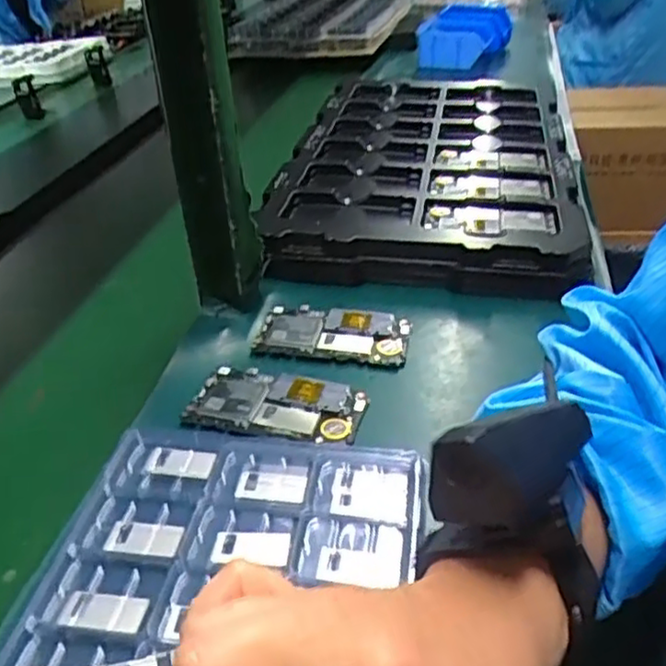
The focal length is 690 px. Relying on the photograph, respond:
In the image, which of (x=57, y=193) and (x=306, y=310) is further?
(x=57, y=193)

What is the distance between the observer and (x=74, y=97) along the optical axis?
52.65 inches

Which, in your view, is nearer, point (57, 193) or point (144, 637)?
point (144, 637)

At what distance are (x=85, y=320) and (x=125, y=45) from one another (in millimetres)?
1049

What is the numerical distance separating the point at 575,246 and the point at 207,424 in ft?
1.176

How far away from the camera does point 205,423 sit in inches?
19.35

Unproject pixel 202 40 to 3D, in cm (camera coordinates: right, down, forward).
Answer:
(-9.7, -21.9, 51.6)

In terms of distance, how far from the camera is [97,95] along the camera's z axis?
136.0 cm

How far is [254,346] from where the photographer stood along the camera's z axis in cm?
56.8

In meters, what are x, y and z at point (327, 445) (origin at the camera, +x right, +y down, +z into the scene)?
(-0.004, 0.076, 0.463)

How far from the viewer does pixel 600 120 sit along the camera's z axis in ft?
4.330

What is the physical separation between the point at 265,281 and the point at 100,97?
0.942m

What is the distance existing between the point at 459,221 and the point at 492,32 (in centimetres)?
84.3

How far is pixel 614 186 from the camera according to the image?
1.613 m

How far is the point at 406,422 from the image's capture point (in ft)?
1.764

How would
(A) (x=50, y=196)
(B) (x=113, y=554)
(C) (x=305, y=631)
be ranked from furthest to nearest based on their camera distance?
(A) (x=50, y=196) > (B) (x=113, y=554) > (C) (x=305, y=631)

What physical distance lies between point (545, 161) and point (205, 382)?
1.688ft

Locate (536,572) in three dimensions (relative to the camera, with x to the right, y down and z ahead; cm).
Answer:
(6.9, 8.1, 23.2)

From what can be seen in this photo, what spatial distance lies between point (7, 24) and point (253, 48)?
87.5cm

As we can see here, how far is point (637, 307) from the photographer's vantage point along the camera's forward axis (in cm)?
31.9

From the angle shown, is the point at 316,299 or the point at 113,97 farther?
the point at 113,97

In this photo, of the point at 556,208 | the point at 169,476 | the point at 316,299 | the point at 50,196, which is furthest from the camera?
the point at 50,196

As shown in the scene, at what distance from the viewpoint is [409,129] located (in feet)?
3.004
